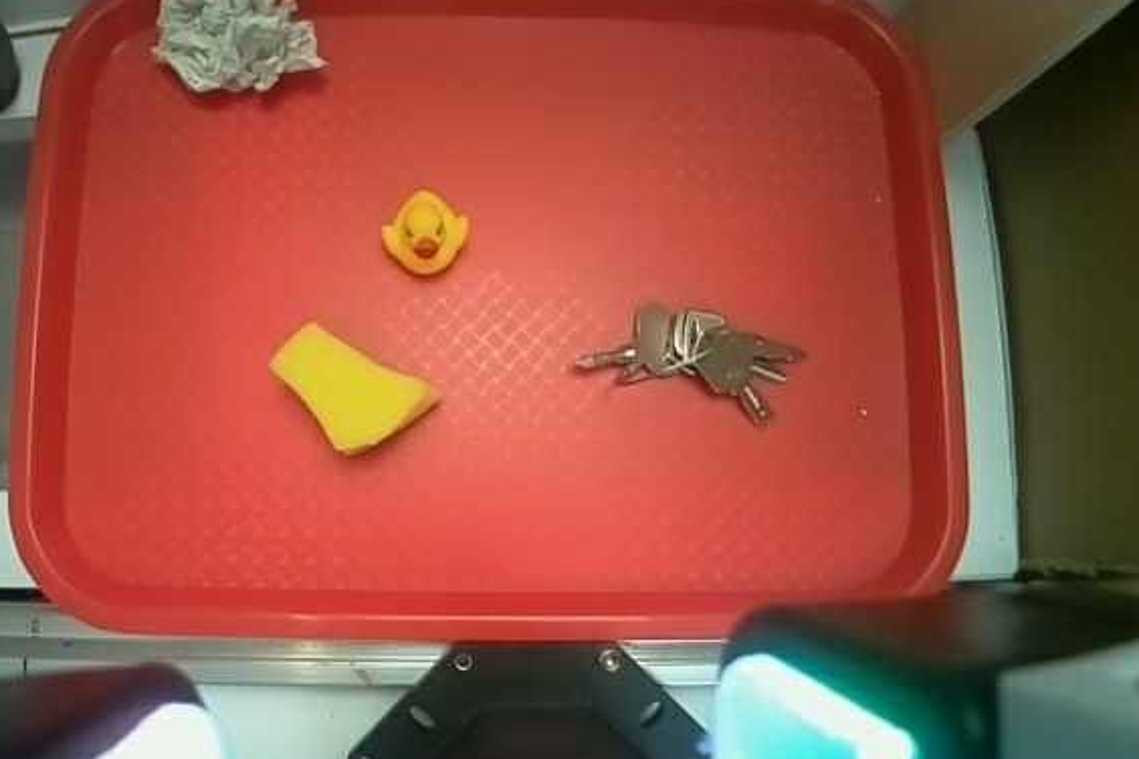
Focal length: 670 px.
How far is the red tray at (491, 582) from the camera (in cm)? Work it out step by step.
Real span ~ 40.7 cm
Edges: (21, 307), (954, 307)
Span in the image = 954 - 21 = 933 px
Depth = focal length * real span / span in the image = 670 * 40.7 / 933 = 29.2 cm
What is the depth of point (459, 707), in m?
0.26
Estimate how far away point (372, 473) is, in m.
0.28
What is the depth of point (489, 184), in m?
0.29
